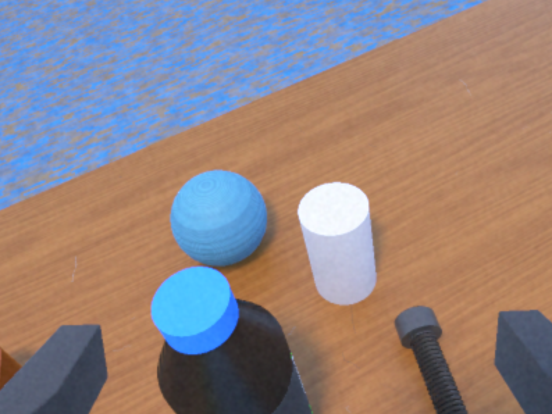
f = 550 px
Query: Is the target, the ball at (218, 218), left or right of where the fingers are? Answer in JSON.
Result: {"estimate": "left"}
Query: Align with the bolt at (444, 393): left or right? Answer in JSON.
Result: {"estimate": "right"}
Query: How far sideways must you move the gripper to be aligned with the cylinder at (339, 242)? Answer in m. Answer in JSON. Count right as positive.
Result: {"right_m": 0.027}
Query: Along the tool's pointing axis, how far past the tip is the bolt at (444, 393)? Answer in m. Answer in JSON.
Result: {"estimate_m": 0.146}
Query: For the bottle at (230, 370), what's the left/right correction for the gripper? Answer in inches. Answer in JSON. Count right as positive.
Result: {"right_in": -1.0}
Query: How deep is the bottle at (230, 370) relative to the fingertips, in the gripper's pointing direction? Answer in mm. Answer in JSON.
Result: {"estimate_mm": 82}
